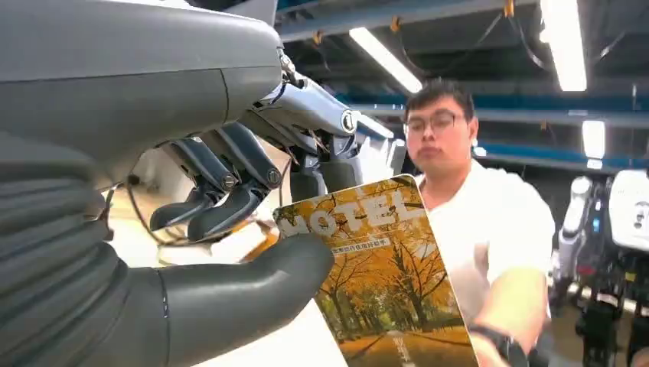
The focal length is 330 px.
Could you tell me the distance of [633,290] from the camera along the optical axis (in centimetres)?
159.7

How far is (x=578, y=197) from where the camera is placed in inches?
70.87

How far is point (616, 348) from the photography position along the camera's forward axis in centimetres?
162.7

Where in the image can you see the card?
(383, 284)
